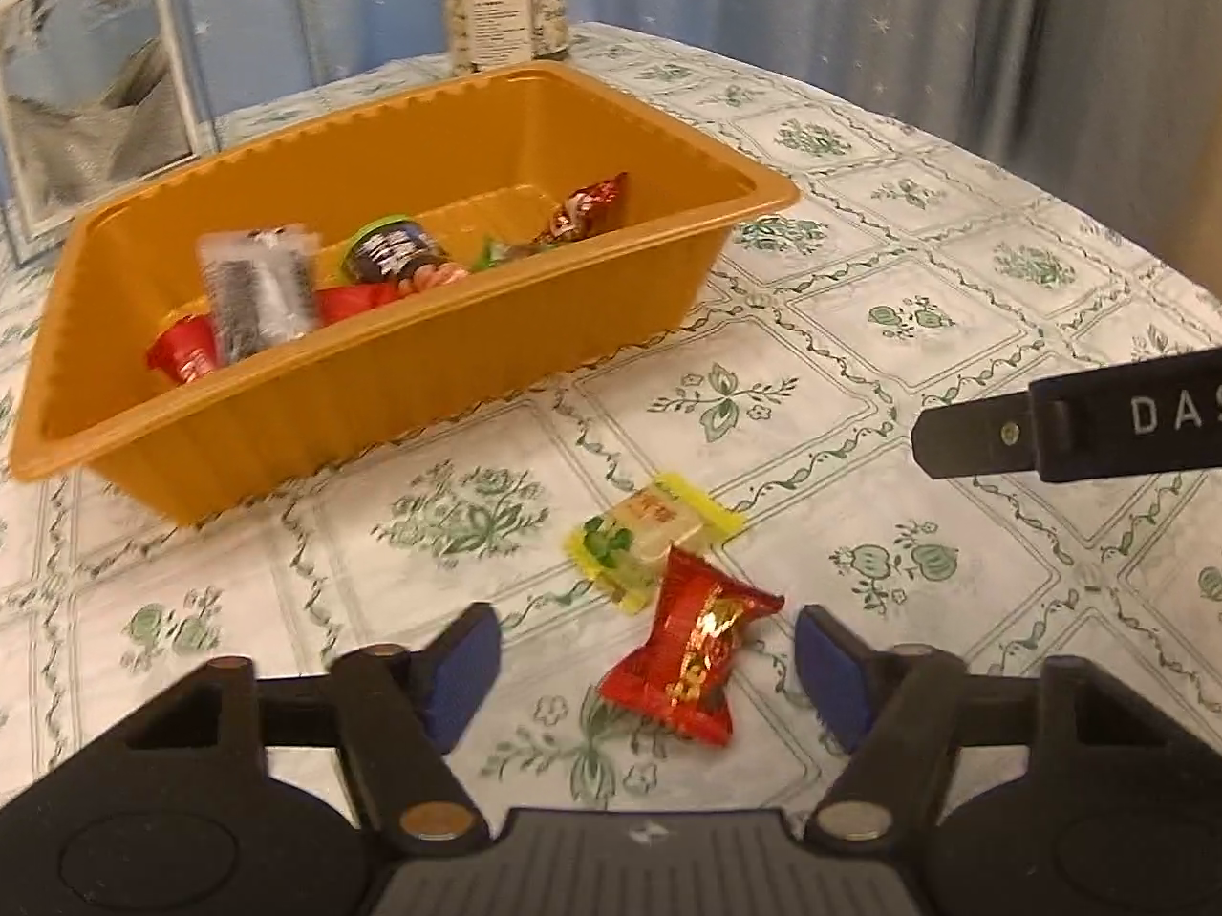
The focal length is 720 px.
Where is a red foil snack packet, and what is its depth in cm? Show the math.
Pixel: (673, 677)
Endpoints: (660, 721), (730, 577)
Span in the image = sqrt((730 - 660)**2 + (721 - 577)**2) = 160 px
Real span ~ 3.9 cm
Distance from the camera = focal length * real span / span in the image = 720 * 3.9 / 160 = 17.6 cm
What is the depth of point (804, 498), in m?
0.219
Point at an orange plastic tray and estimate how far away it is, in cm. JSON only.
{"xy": [476, 156], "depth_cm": 35.6}
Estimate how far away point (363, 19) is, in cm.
63.8
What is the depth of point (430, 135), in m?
0.337
